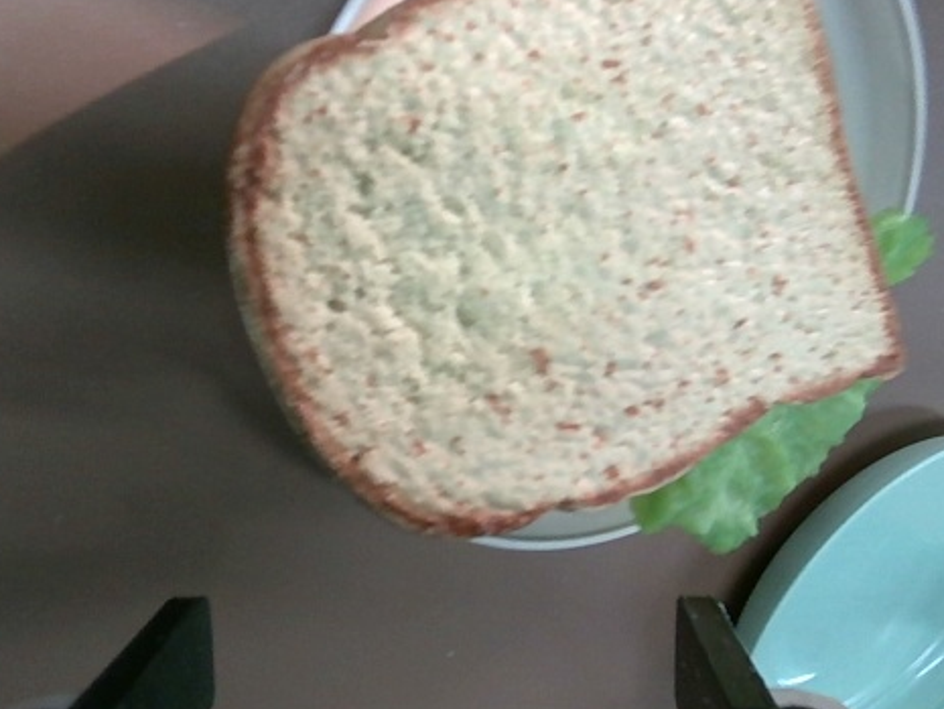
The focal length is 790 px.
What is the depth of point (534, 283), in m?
0.15
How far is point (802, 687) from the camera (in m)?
0.38
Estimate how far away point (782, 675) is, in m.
0.37
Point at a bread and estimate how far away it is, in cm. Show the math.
Position in the image: (551, 226)
Opposite edges: (247, 318), (847, 163)
Size in pixels = √((847 - 247)² + (318 - 163)²) = 620 px
Actual size ≈ 12.2 cm
Distance from the camera = focal length × actual size / size in pixels = 790 × 12.2 / 620 = 15.5 cm
